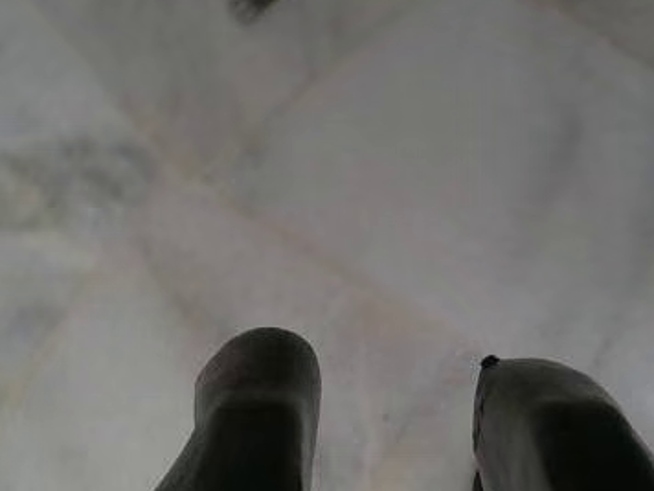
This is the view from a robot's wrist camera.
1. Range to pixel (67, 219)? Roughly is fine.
0.66 metres.
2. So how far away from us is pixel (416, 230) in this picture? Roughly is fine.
0.64 metres.
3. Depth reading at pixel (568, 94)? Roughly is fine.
0.65 metres.
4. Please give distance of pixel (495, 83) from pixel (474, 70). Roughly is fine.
0.02 metres.
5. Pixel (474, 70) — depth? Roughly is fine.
0.66 metres.
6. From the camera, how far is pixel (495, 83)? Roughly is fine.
0.65 metres.
